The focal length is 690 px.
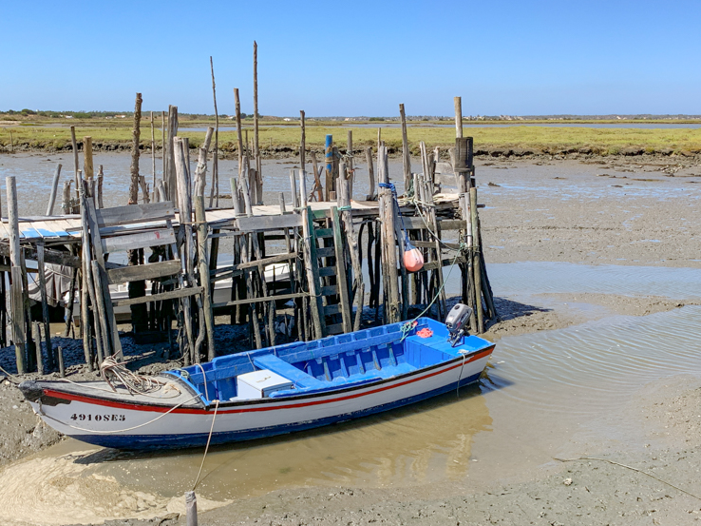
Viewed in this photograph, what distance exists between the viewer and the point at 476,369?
12176 millimetres

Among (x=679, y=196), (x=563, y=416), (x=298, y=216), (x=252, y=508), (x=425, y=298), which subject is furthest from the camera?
(x=679, y=196)

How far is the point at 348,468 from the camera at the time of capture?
960 centimetres

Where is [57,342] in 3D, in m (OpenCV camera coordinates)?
(-5.78, 1.58, 13.65)

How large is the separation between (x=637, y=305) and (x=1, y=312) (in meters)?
14.3

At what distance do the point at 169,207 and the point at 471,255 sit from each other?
6.73 m

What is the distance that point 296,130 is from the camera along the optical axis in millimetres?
72662

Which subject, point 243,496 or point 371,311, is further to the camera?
point 371,311

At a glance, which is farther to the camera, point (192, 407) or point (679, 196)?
point (679, 196)

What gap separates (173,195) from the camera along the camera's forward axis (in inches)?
597

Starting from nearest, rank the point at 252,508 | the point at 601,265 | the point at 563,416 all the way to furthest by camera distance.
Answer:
the point at 252,508
the point at 563,416
the point at 601,265

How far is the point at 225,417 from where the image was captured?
31.6ft

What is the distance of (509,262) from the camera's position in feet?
71.5

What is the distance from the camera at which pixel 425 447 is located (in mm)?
10272

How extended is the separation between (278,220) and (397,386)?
396cm

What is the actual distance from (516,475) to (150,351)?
7526 millimetres

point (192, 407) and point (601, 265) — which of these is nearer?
point (192, 407)

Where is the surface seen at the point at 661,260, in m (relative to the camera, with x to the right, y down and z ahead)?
(9.87, -0.09, 21.77)

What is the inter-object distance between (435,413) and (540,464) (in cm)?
237

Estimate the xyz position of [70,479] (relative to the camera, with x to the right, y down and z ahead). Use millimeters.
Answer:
(-3690, 2858, 9082)

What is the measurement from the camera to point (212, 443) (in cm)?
994

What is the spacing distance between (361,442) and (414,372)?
1.50 metres

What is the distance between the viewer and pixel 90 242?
11.4 metres
